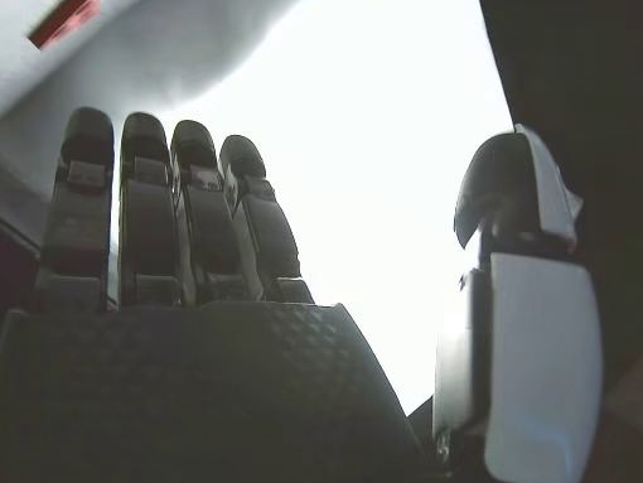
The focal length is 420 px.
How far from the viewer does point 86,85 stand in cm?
47.1

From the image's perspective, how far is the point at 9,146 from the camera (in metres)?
0.468

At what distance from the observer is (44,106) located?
1.523 ft

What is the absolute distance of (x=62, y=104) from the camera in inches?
18.47

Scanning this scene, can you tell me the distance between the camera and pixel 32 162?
1.582 feet
